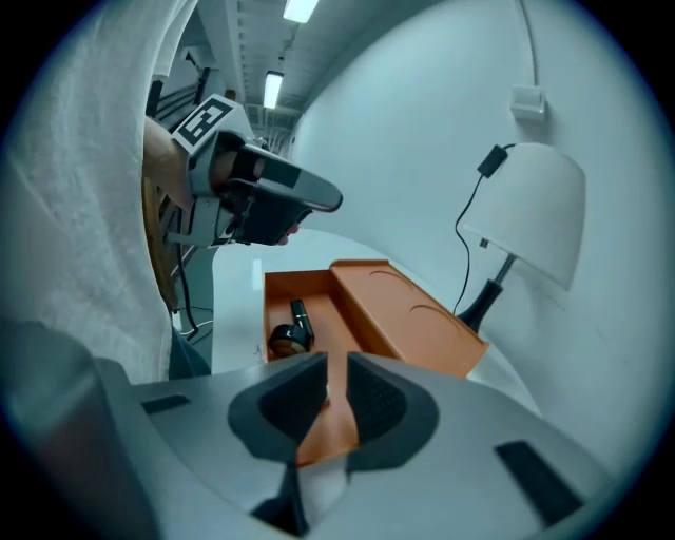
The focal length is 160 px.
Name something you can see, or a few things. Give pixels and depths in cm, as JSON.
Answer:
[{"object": "round black compact", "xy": [282, 341], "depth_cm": 16.4}, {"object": "black tube", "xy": [302, 315], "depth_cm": 22.1}]

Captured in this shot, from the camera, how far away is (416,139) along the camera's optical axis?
0.459m

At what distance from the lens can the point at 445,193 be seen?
0.404m

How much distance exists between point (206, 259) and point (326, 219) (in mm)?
1596

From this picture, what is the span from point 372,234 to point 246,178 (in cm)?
65.3

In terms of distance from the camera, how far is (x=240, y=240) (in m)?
0.181

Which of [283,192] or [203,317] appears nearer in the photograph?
[283,192]

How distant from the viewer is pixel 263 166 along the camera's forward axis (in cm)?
11.6

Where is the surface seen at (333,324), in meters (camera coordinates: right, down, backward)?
(-0.009, 0.084, -0.245)

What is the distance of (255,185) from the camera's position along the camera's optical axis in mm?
121

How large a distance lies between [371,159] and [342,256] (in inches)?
21.92

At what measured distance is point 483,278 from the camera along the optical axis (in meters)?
0.325

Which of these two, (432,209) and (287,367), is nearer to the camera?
(287,367)

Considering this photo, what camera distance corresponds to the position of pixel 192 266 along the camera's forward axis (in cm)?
144.0

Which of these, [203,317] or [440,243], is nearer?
[440,243]

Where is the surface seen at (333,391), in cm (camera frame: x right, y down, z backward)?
(-0.6, 13.7, -15.6)

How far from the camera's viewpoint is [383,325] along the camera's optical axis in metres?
0.181

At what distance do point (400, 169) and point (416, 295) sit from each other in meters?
0.548
